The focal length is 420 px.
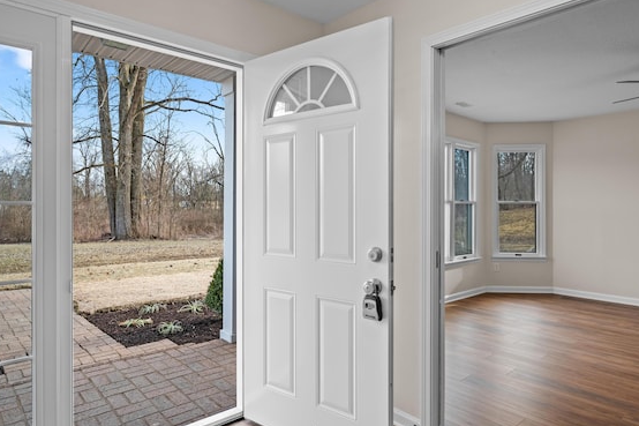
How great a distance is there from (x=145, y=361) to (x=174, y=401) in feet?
3.43

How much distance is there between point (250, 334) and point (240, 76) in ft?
5.29

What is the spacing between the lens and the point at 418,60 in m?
2.47

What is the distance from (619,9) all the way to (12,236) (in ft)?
13.4

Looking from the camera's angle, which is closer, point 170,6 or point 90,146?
point 170,6

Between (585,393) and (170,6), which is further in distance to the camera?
(585,393)

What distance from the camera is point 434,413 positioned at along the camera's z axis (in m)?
2.43

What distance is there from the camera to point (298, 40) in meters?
2.88

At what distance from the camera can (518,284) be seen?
713cm

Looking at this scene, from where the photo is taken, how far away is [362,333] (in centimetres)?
205

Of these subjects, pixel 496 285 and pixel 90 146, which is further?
pixel 496 285

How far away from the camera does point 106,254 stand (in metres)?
5.53

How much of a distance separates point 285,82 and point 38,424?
2089 mm

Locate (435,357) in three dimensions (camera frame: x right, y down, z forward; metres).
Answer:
(0.67, 0.83, 2.44)

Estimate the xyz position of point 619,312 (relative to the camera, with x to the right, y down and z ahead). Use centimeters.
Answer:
(410, 136, 590)

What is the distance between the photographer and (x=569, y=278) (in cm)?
695

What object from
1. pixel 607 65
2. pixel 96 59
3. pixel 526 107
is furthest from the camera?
pixel 526 107

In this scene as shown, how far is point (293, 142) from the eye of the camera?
232 centimetres

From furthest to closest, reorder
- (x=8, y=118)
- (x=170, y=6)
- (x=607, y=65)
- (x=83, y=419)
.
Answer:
(x=607, y=65) > (x=83, y=419) > (x=170, y=6) > (x=8, y=118)

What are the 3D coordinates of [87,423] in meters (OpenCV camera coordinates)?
(-1.54, 1.39, 2.70)

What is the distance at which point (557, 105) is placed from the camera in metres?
6.06

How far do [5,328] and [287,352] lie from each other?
1.35m

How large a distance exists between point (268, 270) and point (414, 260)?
866mm
